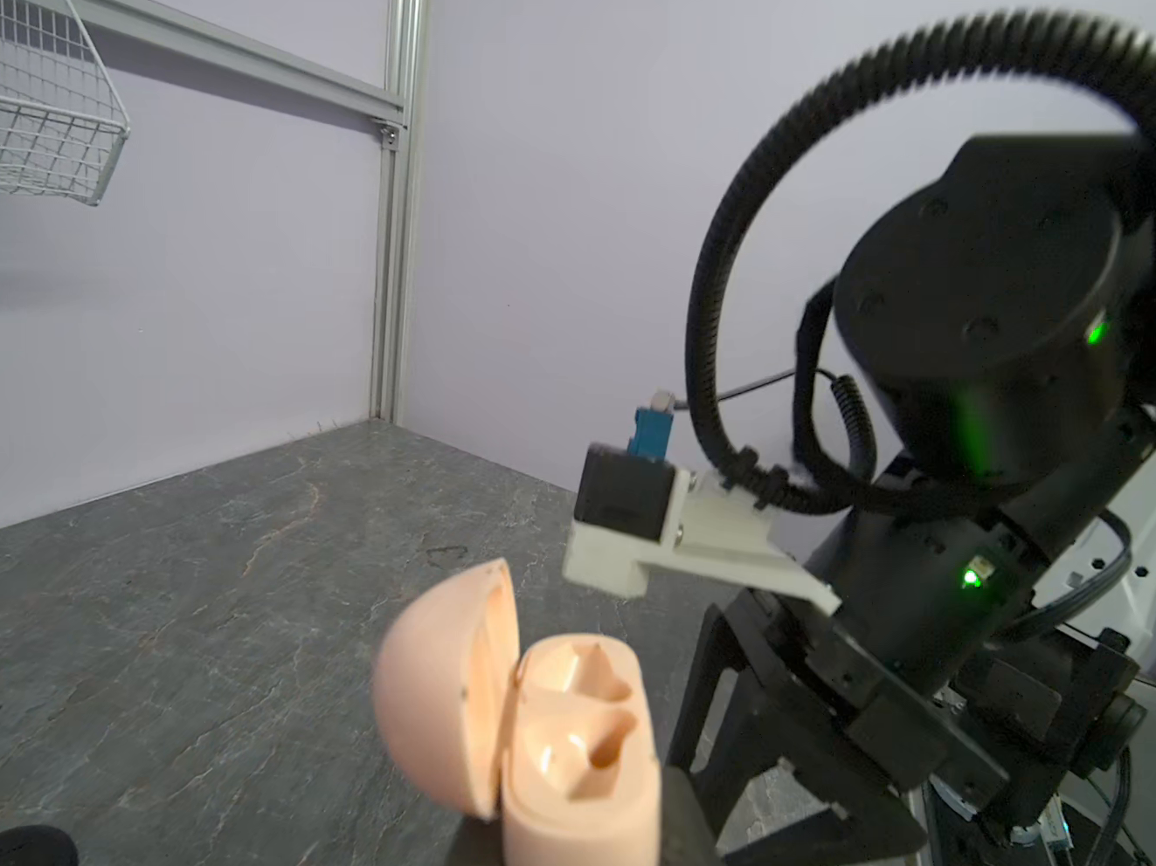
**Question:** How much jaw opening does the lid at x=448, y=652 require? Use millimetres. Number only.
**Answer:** 19

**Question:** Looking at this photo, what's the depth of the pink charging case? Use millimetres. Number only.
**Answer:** 76

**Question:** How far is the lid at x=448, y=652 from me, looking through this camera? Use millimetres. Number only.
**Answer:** 77

